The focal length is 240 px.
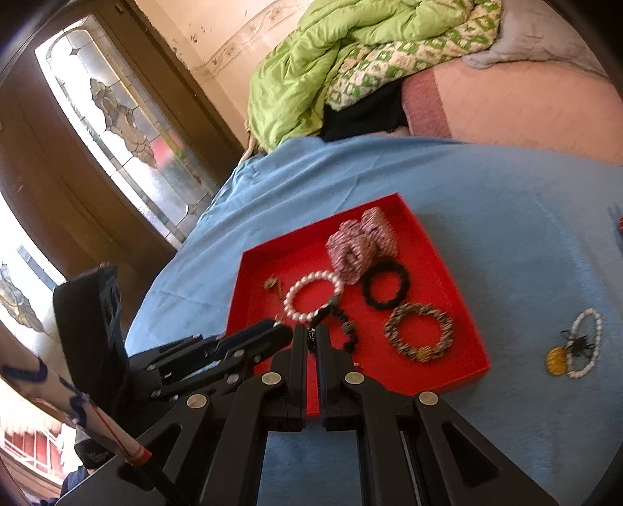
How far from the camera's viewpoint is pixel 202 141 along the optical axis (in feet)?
3.03

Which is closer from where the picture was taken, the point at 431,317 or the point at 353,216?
the point at 431,317

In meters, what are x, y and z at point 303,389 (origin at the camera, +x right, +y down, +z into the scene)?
(-0.001, 0.043, 0.078)

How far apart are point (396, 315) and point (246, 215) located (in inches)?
15.13

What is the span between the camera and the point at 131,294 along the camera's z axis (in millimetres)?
785

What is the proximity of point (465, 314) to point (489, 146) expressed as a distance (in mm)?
396

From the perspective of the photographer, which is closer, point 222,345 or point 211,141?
point 222,345

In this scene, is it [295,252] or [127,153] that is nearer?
[295,252]

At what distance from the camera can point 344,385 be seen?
0.08 metres

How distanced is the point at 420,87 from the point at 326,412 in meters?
0.58

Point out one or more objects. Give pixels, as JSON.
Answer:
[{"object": "black beaded bracelet", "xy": [347, 331]}, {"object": "yellow pendant", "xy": [556, 361]}]

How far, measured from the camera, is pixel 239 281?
31.1cm

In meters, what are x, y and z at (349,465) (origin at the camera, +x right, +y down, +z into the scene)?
(0.033, 0.156, 0.139)

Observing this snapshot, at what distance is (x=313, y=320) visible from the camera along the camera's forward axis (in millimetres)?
240

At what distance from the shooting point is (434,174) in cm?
32.9

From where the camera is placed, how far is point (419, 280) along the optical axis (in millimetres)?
226

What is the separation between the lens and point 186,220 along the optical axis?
0.95m

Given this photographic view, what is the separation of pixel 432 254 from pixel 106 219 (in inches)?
40.31
